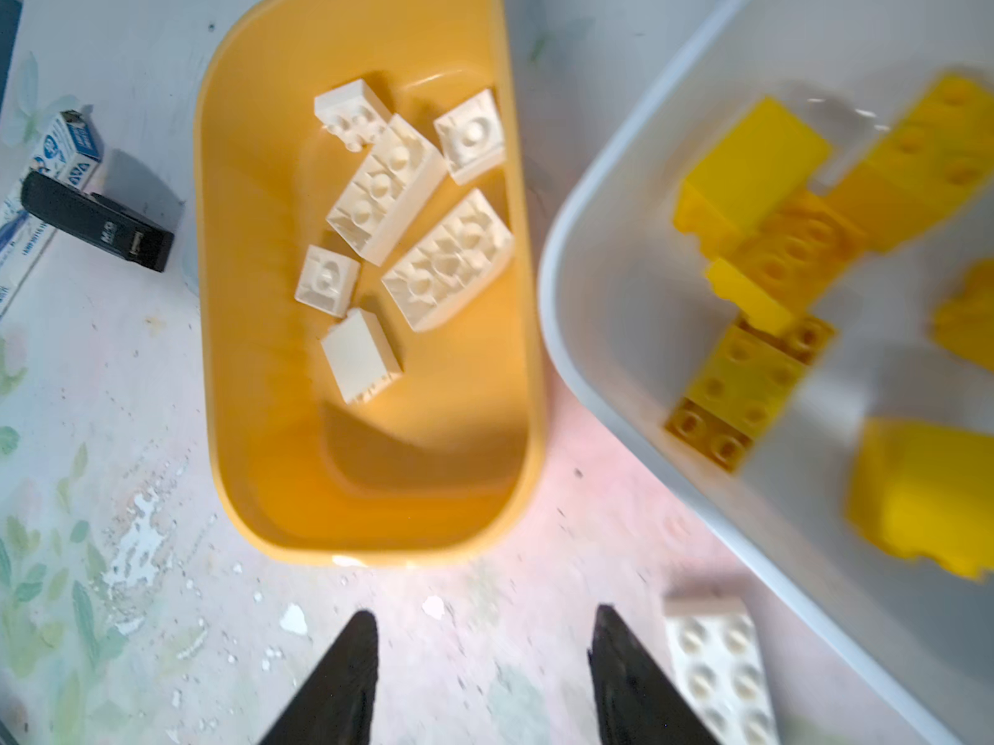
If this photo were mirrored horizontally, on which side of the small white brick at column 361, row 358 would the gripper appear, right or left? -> Left.
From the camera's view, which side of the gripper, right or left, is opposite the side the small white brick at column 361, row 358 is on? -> Right.
